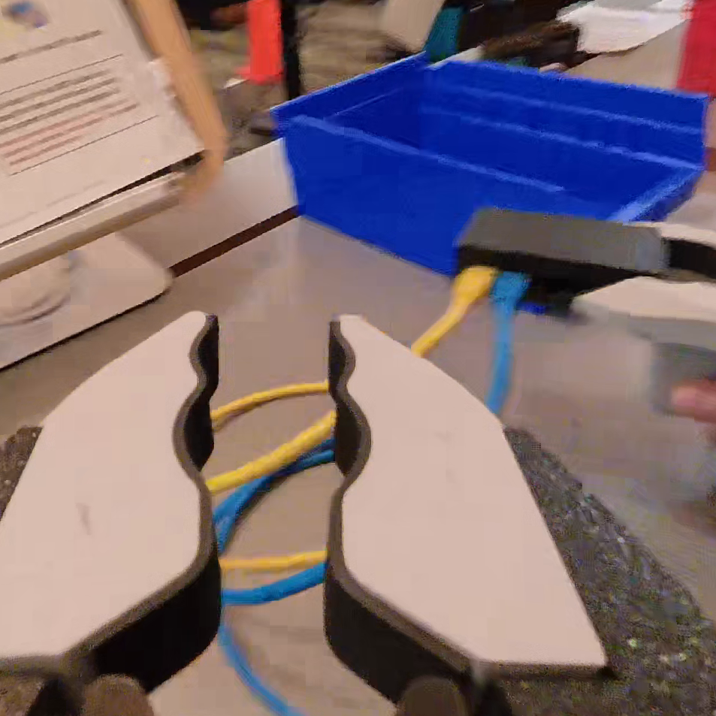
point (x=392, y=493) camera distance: 8 centimeters
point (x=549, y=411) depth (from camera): 39 centimeters
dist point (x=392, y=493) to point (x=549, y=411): 32 centimeters
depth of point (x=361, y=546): 7 centimeters
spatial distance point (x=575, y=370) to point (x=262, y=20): 345 centimeters
